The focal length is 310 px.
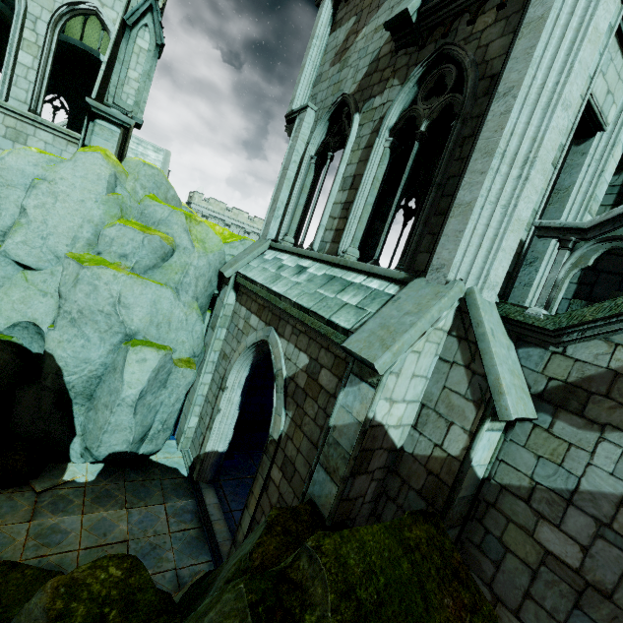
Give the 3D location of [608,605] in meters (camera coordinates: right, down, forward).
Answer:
(3.20, 3.16, 3.39)

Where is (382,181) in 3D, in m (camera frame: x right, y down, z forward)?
(1.61, -2.96, 7.15)

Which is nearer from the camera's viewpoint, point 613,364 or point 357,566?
point 357,566

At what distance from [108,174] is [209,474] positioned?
8942 mm

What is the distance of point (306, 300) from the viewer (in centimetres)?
649

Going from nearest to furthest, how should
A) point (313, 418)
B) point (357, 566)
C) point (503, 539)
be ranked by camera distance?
1. point (357, 566)
2. point (503, 539)
3. point (313, 418)

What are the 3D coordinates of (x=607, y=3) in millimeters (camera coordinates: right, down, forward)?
(3918, -4077, 4146)

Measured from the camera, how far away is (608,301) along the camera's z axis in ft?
12.3

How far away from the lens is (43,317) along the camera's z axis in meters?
8.13

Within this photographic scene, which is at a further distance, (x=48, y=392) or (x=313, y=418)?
(x=48, y=392)

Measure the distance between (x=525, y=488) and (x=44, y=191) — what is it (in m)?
11.9

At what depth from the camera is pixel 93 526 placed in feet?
23.7

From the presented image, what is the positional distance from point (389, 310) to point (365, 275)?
5.63 feet

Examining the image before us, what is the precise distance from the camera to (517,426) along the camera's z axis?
14.5ft

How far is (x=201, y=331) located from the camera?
31.9 feet

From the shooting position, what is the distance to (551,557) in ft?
12.6

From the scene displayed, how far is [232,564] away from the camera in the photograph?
12.7ft

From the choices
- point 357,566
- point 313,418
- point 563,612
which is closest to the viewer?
point 357,566

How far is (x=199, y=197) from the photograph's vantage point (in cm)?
4365

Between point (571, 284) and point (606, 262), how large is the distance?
655 mm

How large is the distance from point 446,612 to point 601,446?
102 inches

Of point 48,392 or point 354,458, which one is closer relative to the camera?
point 354,458

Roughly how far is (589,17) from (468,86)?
1542mm
